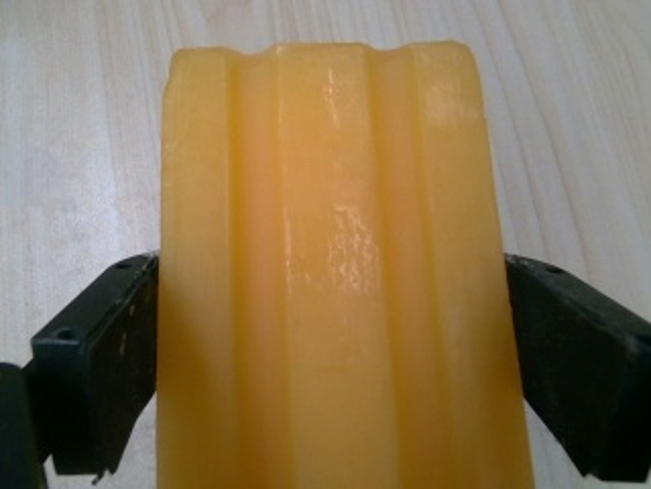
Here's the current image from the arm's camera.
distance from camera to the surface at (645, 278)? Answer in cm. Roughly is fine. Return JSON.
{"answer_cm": 19}

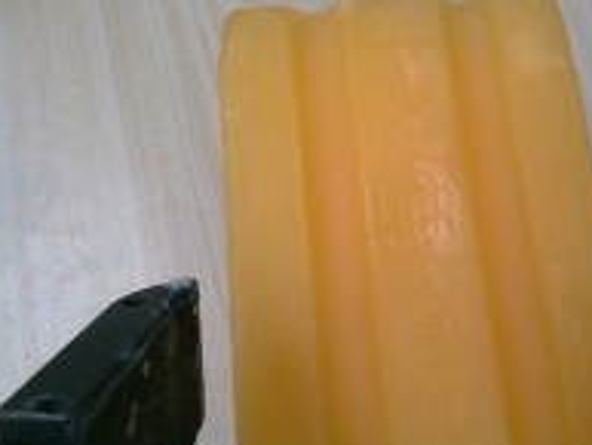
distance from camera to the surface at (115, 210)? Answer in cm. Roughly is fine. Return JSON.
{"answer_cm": 23}

